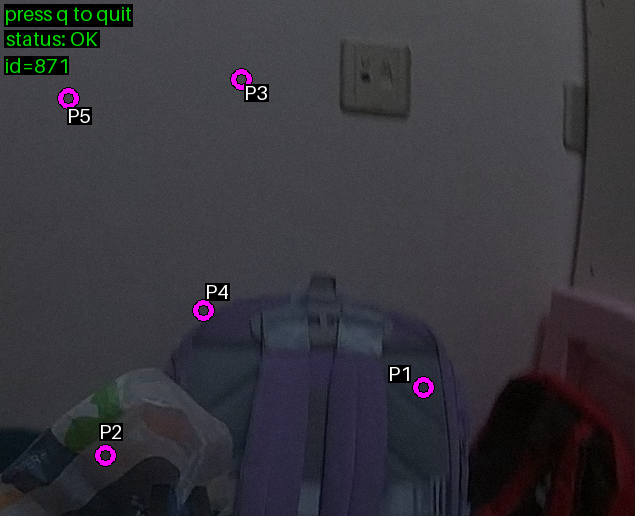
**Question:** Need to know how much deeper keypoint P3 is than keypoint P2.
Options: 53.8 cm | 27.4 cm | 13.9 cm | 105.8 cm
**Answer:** 53.8 cm

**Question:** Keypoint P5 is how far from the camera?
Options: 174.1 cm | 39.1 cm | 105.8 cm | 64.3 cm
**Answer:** 64.3 cm

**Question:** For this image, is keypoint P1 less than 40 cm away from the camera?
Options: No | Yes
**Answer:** No

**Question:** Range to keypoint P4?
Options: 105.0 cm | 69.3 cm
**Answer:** 69.3 cm

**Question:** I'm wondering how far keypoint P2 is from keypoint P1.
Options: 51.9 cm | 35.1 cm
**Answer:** 51.9 cm

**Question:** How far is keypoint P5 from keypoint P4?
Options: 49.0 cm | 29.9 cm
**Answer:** 29.9 cm

